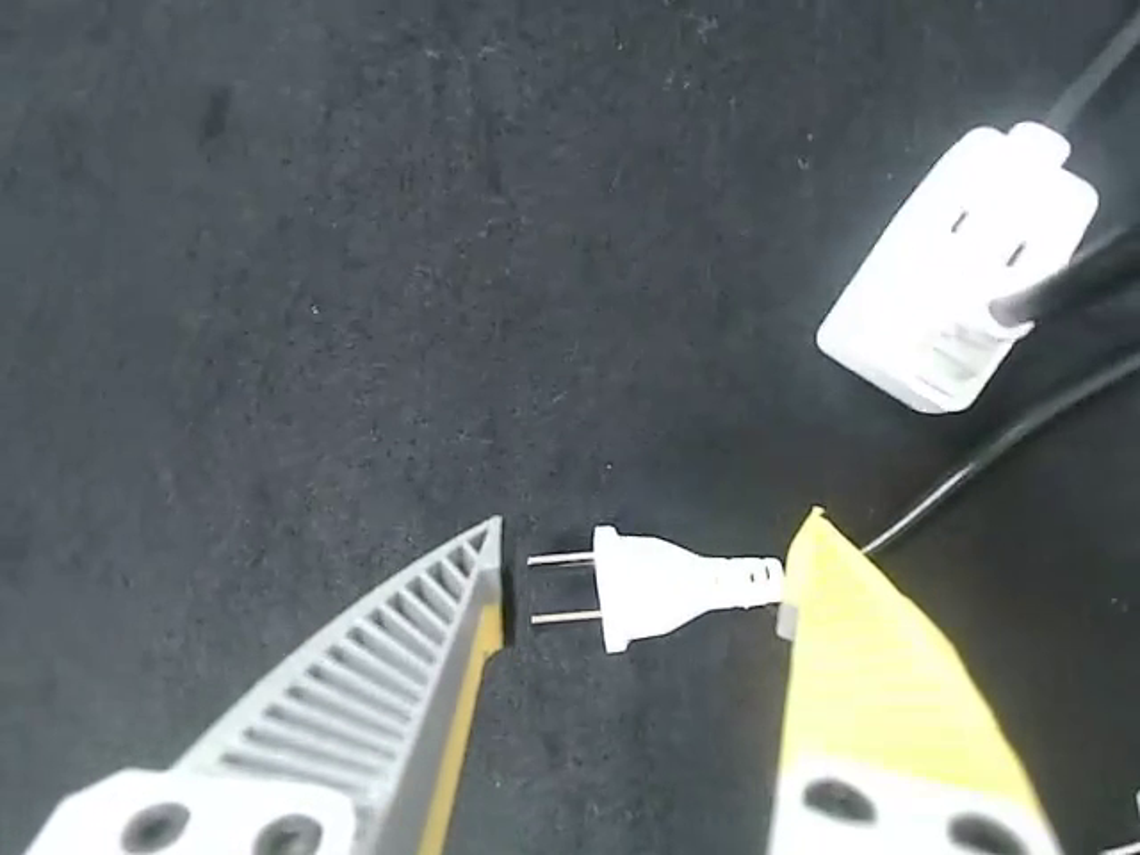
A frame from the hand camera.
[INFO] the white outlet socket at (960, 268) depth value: 152 mm
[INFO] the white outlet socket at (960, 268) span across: 27 mm
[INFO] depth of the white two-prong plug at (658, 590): 162 mm
